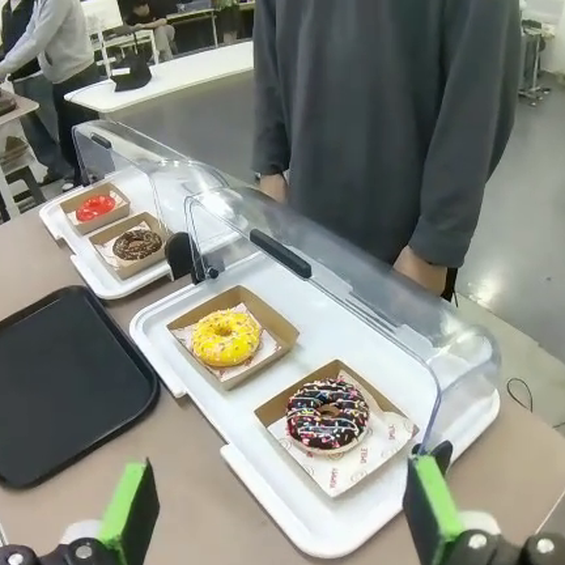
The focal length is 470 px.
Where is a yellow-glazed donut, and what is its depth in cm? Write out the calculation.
Position in the image: (225, 338)
Edges: (192, 338), (259, 338)
Apparent span = 259 - 192 = 67 px
True span ≈ 8.8 cm
Depth = focal length * true span / apparent span = 470 * 8.8 / 67 = 61.7 cm
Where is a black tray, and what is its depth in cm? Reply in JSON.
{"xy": [52, 382], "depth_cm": 63.6}
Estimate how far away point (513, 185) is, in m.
2.557
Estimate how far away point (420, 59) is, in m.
0.499
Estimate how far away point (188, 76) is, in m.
1.863
